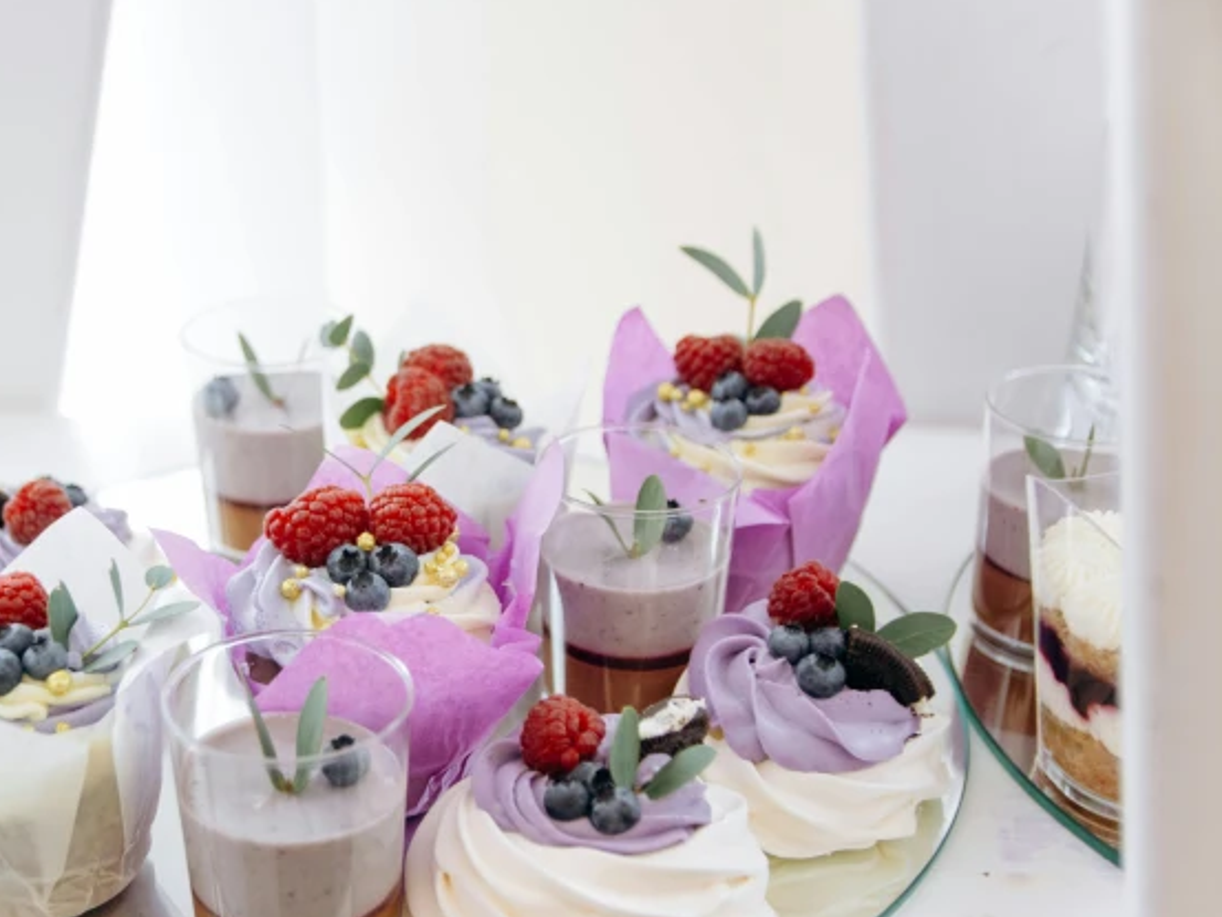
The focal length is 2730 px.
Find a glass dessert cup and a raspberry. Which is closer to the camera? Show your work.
Glass dessert cup: pixel (292, 818), depth ≈ 60.9 cm
Raspberry: pixel (317, 524), depth ≈ 71.8 cm
Comparison: 60.9 < 71.8
Answer: glass dessert cup
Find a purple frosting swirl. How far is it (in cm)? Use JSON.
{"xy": [785, 705], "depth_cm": 68.5}
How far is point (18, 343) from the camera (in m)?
0.957
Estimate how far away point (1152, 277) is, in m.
0.522
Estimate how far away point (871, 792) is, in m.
0.682
